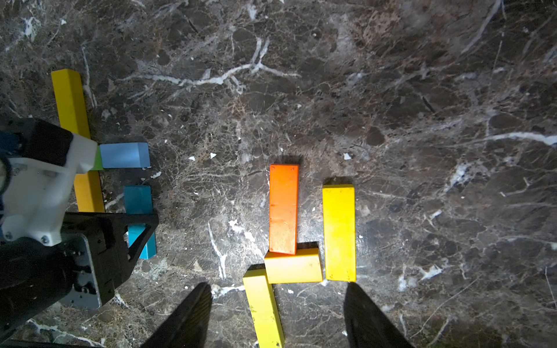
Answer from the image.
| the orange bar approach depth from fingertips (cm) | 11 |
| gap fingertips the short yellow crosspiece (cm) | 12 |
